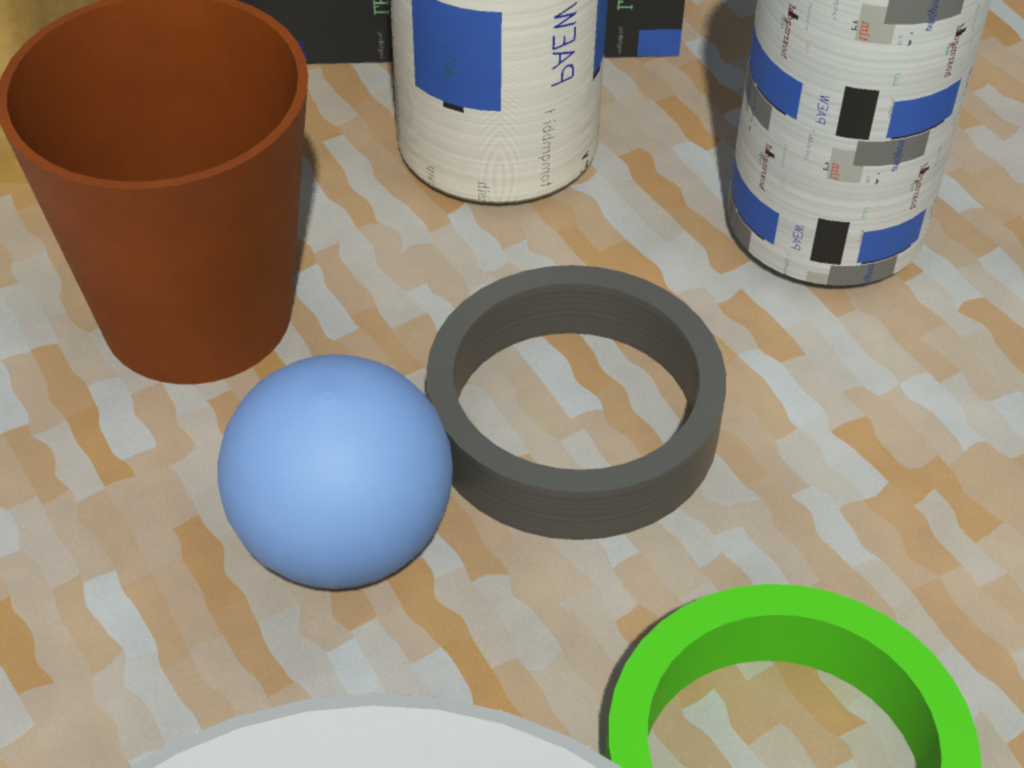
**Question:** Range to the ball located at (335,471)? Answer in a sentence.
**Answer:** From the viewpoint of this photo, the ball located at (335,471) is 448 mm away.

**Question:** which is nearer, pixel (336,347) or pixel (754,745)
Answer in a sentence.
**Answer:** Of the two, pixel (336,347) and pixel (754,745), the one nearest the camera is pixel (754,745).

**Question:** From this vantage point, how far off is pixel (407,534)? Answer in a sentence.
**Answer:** From where the picture was taken, pixel (407,534) is about 462 mm away.

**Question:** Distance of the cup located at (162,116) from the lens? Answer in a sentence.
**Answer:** The depth of the cup located at (162,116) is 546 mm.

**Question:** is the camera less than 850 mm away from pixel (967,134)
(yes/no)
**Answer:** Yes

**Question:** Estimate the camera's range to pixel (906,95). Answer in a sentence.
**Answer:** Judging by eye, pixel (906,95) is 508 mm from the camera.

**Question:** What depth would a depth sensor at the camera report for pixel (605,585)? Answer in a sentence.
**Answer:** In camera coordinates, pixel (605,585) has a depth of 497 mm.

